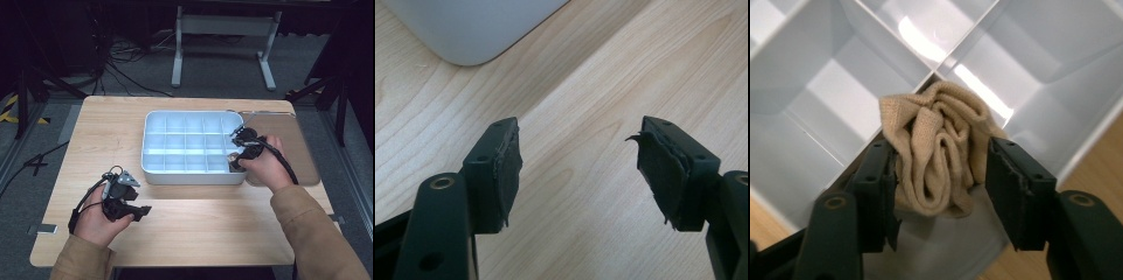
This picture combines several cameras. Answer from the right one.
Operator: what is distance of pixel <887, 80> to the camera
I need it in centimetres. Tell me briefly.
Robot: From the lens, pixel <887, 80> is about 16.0 cm away.
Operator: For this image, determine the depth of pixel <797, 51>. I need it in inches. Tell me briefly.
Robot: Relative to the camera, pixel <797, 51> sits at a depth of 4.9 in.
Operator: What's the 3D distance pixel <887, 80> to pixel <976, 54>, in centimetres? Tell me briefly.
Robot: The estimated distance from pixel <976, 54> to pixel <887, 80> is 6.1 cm.
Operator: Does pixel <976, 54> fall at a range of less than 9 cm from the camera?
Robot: No.
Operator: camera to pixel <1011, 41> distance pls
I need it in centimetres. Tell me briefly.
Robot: In camera coordinates, pixel <1011, 41> has a depth of 16.9 cm.
